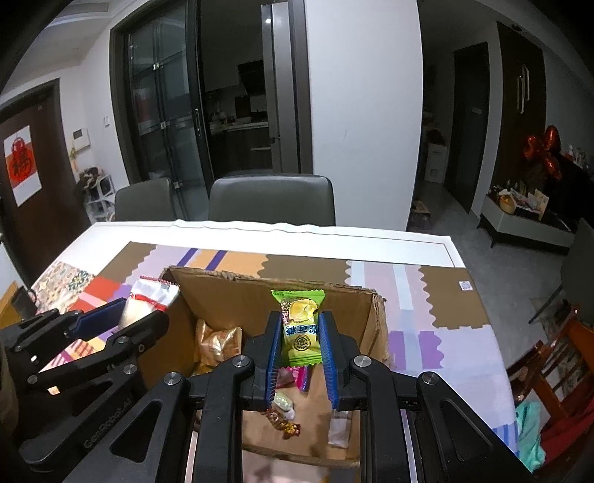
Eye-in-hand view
depth of the green candy wrapper at column 300, row 327 = 11.0 centimeters
pixel column 474, row 192 z distance from camera = 195.2 centimeters
viewer distance to pixel column 316, row 233 = 55.6 centimeters
pixel column 319, row 429 depth estimate = 20.8 centimeters
more distant of pixel column 185, row 150 / pixel column 350, row 161 = pixel column 185, row 150
sensor-to-pixel column 260, row 212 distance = 62.3 centimeters
camera-to-pixel column 437, row 127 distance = 257.1 centimeters
